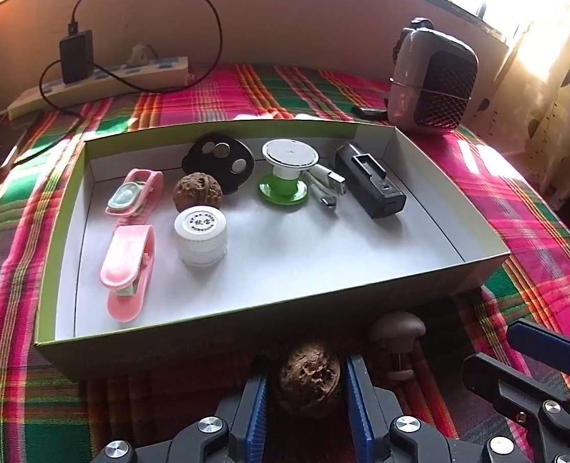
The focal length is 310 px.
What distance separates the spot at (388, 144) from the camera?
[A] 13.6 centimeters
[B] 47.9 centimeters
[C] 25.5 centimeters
[C]
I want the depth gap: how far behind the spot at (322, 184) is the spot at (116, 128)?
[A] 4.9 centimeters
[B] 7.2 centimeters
[A]
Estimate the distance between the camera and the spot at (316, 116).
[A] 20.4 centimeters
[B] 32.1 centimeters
[B]
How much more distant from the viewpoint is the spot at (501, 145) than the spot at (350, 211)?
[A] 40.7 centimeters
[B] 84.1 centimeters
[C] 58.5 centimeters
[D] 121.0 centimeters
[A]
